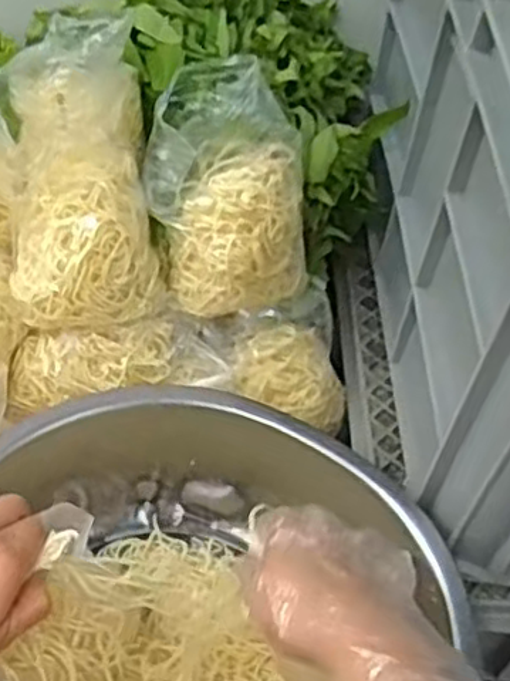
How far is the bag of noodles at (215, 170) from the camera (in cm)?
68.5
